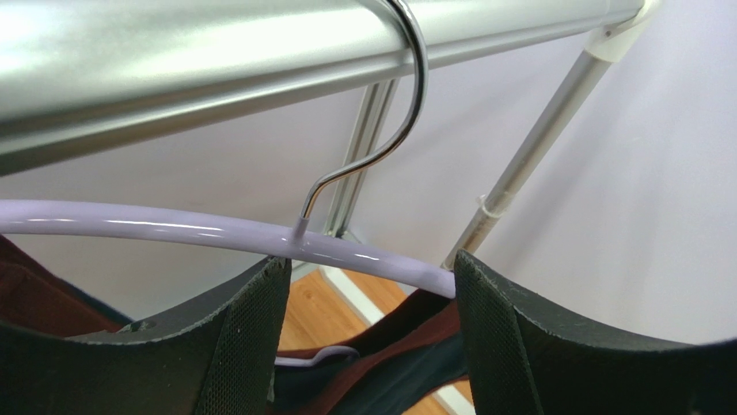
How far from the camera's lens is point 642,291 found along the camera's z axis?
0.409 meters

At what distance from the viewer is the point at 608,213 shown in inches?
15.97

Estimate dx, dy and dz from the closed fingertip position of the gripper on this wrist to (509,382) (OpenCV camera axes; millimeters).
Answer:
(33, 21, -62)

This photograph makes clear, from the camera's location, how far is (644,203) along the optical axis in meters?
0.378

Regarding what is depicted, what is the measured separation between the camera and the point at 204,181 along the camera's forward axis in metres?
0.463

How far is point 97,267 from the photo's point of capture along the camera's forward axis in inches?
17.10

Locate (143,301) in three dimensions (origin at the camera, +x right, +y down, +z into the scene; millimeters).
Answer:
(-330, 130, 531)

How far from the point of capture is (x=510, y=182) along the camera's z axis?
0.327 m

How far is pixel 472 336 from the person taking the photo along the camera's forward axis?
119 mm

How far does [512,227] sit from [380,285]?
0.283m

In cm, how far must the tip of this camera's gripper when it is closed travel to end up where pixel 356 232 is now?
61.4

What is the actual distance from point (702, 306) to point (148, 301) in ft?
2.232

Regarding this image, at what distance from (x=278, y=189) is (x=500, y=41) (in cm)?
50.3

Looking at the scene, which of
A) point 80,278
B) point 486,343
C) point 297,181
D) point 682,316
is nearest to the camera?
point 486,343

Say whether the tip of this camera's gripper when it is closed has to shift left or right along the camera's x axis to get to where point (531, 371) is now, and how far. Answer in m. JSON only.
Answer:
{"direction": "right", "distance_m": 0.033}

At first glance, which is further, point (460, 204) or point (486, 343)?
point (460, 204)

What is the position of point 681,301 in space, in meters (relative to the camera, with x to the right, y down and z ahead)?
(0.321, 0.094, 0.385)

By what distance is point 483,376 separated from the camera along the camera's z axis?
0.107m

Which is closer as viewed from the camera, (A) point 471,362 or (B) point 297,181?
(A) point 471,362

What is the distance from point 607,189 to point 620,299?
13.3cm

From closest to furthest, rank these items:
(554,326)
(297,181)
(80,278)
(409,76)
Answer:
(554,326)
(80,278)
(409,76)
(297,181)

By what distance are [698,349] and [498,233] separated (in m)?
0.496

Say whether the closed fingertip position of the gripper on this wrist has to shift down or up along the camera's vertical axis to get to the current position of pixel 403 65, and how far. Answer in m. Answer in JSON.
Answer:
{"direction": "up", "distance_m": 0.056}

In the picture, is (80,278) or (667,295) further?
(80,278)

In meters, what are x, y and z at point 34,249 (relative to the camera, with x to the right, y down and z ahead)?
(-0.334, 0.038, 0.364)

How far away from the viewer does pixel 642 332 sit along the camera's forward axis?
0.424 metres

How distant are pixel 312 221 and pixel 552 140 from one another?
0.512 meters
